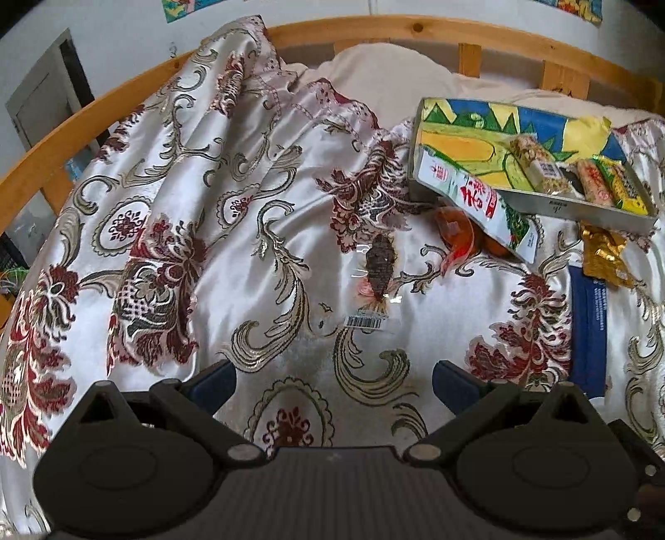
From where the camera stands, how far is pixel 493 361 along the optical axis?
0.673 ft

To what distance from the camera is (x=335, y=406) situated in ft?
0.671

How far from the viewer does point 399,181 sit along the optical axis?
1.246 feet

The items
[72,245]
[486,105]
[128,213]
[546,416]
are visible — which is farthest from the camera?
[486,105]

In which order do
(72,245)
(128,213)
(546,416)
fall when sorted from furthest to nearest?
(128,213)
(72,245)
(546,416)

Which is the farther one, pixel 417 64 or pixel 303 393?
pixel 417 64

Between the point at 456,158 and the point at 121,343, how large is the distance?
451 mm

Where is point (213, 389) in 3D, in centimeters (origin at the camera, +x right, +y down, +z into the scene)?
(-4.8, 4.0, 11.0)

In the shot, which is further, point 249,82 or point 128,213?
point 249,82

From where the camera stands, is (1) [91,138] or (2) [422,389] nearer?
(2) [422,389]

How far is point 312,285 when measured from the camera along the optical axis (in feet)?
0.870

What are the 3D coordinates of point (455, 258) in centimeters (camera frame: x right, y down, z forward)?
(11.9, -3.0, 28.6)

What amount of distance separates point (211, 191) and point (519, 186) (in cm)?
39.7

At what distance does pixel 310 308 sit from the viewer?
0.251 m

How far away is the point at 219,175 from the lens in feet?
1.219

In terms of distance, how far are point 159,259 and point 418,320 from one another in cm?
22.8

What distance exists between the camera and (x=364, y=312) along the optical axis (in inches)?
10.16

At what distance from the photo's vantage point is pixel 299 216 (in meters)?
0.286

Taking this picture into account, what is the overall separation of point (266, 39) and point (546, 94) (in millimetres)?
575

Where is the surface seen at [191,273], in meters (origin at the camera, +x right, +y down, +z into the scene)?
(-0.136, -0.014, 0.271)

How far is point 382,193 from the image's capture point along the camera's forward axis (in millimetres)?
366

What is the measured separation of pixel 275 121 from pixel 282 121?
1.7cm

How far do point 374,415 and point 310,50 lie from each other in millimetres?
693
